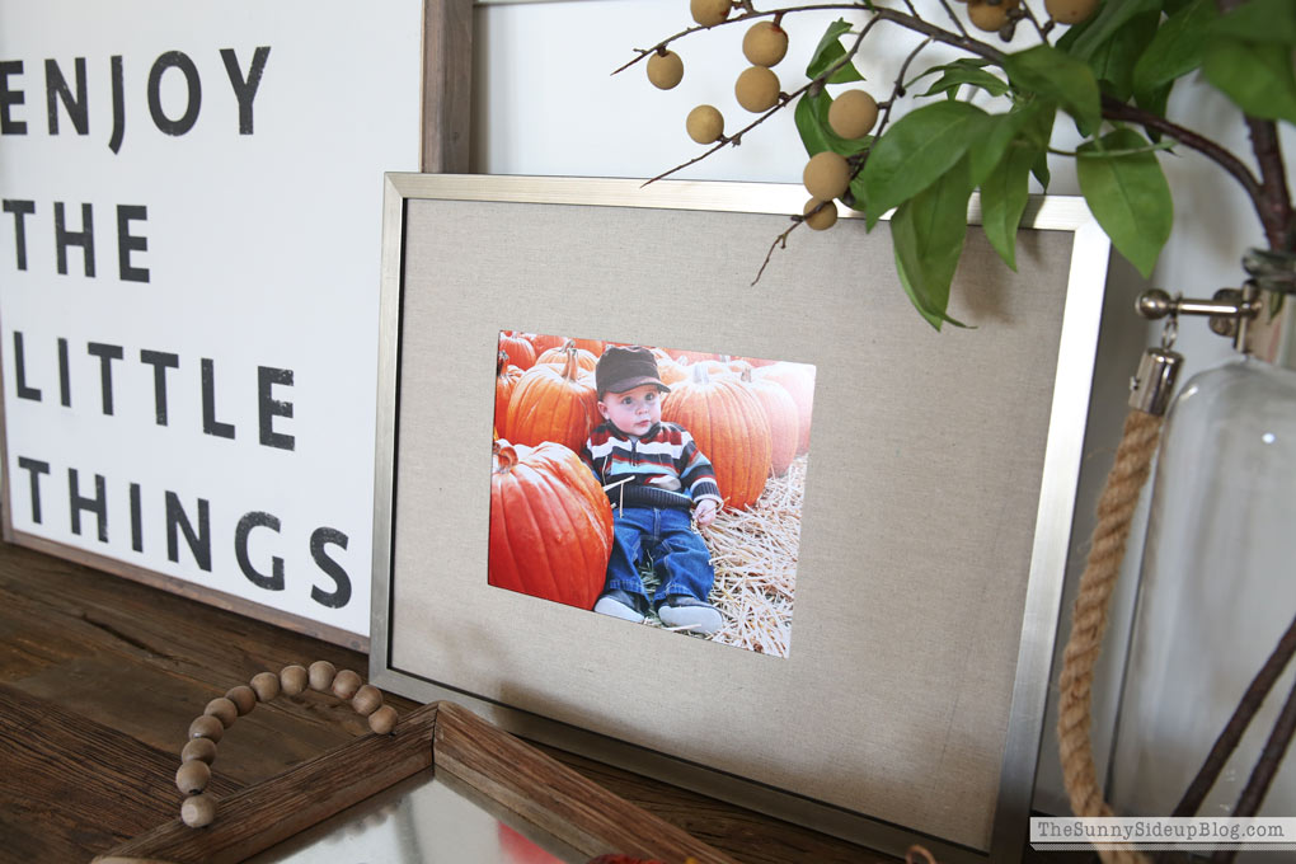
The green leaf @ (x=931, y=242) width, in centimeters? Spell it out. Answer: four centimetres
Out of the wooden bead garland and the green leaf @ (x=931, y=242), which is closer in? Answer: the green leaf
